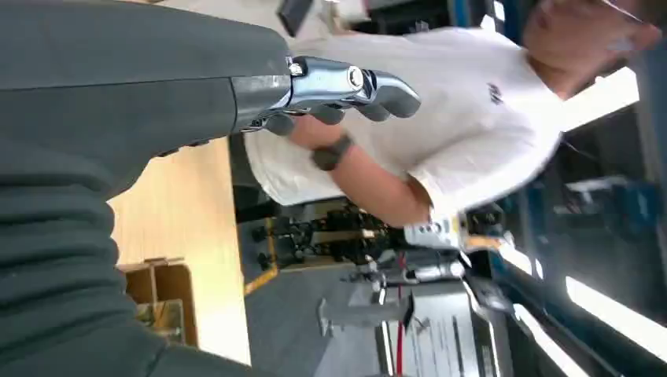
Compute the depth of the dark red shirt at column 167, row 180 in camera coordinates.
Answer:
I don't see a dark red shirt.
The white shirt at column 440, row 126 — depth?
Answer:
approx. 0.650 m
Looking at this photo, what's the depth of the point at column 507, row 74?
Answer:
approx. 0.660 m
